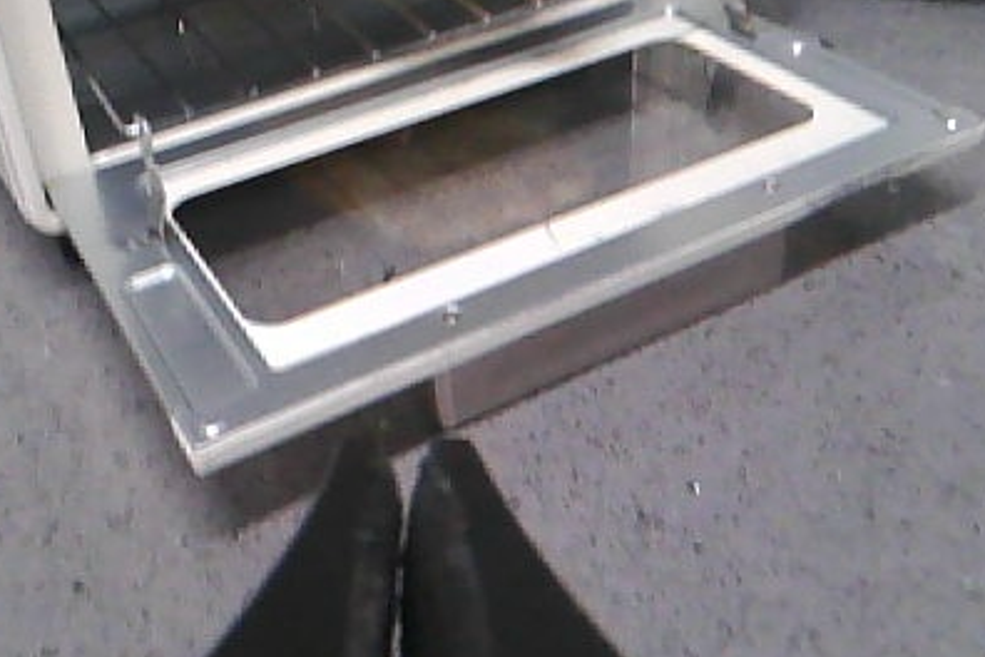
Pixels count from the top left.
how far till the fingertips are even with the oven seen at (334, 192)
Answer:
36.2 cm forward.
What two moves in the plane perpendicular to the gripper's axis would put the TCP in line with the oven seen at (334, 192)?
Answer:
The gripper should go 2.3 cm left and 10.5 cm down.
